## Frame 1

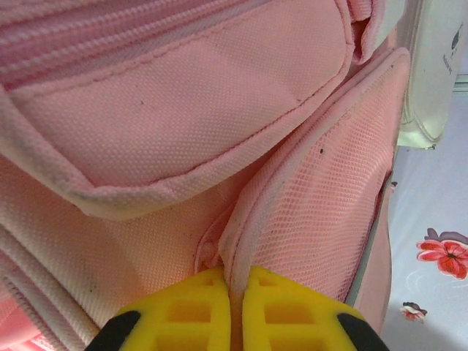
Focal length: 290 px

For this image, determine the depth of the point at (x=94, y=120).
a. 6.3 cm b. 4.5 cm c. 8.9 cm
a
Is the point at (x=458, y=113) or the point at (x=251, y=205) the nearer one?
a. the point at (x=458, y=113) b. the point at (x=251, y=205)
b
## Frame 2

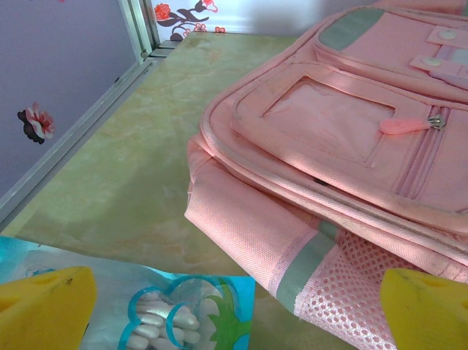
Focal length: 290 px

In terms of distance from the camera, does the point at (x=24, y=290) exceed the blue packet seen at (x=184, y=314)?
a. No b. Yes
a
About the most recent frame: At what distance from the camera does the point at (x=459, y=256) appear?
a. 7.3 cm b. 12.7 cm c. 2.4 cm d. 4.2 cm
b
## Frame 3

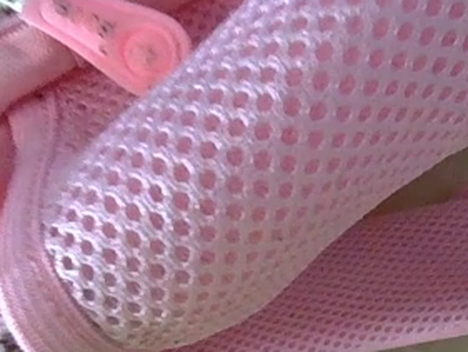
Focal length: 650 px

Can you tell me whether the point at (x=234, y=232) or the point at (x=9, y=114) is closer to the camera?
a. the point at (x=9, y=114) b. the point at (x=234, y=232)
b
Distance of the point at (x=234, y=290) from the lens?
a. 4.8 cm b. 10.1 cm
b
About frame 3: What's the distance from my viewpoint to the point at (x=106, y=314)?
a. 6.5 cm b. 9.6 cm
b
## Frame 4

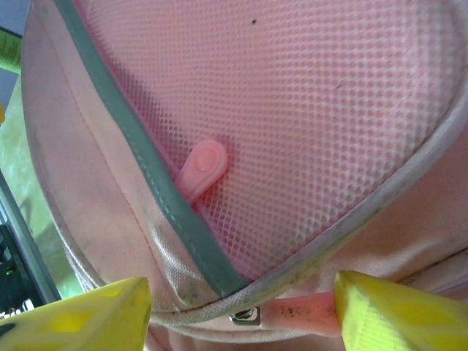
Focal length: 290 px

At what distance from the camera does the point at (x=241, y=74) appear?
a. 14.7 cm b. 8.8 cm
b
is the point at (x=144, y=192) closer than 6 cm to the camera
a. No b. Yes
a
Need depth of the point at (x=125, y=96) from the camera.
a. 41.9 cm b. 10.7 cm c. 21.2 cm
b
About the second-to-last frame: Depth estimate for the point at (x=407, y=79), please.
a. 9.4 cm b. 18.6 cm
a
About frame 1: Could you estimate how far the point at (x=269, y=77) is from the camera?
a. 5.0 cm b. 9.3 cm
b
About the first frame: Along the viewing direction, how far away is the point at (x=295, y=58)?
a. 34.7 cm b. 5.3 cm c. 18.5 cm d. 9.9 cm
d
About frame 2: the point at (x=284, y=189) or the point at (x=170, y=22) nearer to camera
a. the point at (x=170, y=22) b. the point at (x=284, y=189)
b
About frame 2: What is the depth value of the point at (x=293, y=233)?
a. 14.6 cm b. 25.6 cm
a
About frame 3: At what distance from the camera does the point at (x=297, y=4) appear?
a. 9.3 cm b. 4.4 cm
a
